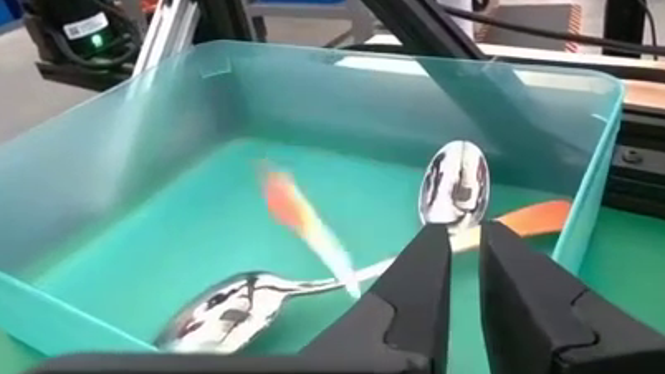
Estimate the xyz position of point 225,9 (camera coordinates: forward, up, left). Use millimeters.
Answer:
(351, 115, 67)

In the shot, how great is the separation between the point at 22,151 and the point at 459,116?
0.687ft

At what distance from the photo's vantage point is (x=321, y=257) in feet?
0.845

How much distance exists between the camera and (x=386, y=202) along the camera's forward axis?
280 millimetres

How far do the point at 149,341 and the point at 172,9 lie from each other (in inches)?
8.09

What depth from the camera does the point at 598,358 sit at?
55 mm

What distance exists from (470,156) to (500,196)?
0.031 metres

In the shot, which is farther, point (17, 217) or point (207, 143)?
point (207, 143)

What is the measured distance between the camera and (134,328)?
0.250 m

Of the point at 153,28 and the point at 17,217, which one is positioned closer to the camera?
the point at 17,217

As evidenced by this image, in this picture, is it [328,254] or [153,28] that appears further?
[153,28]

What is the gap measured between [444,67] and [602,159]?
95 mm

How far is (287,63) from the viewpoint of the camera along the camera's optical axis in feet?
1.047

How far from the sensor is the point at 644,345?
5.7 centimetres

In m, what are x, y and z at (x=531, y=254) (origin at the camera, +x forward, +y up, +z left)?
(0.085, -0.011, -0.033)

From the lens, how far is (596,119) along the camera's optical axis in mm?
220

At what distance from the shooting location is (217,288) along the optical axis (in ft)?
0.707

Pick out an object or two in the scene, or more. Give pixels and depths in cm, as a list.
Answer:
- teal bin (53, 186): 28.8 cm
- orange-handled spoon (305, 227): 28.0 cm
- metal bowl (454, 179): 24.0 cm
